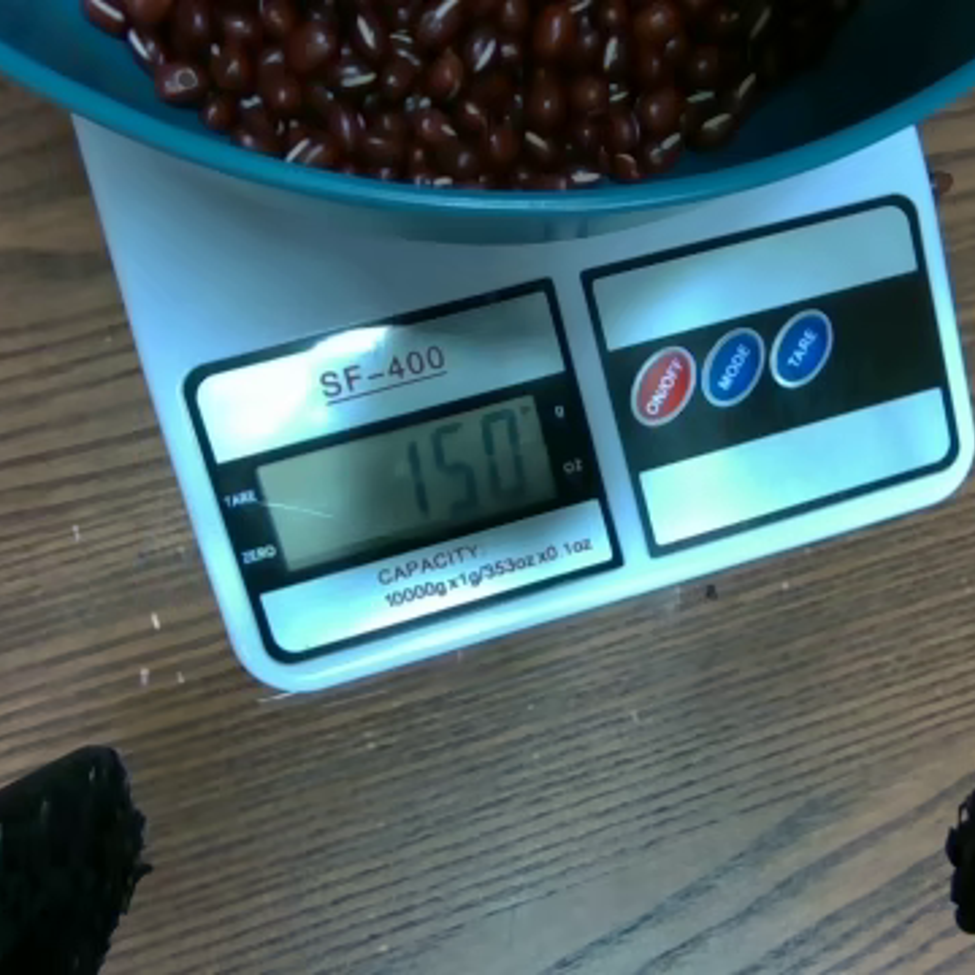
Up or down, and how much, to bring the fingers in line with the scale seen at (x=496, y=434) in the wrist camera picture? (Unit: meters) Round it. 0.01 up
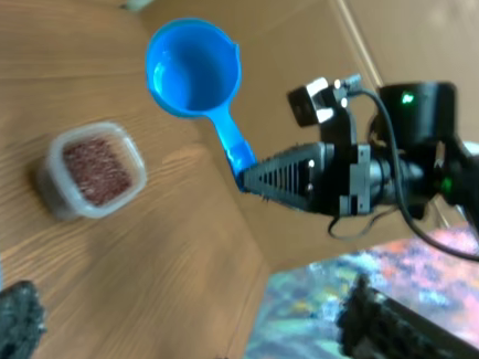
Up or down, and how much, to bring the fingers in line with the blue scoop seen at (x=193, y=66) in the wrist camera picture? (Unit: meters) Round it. 0.01 up
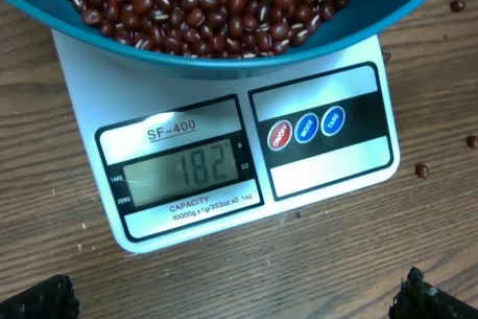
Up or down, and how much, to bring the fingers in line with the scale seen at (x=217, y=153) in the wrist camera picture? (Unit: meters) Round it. 0.01 up
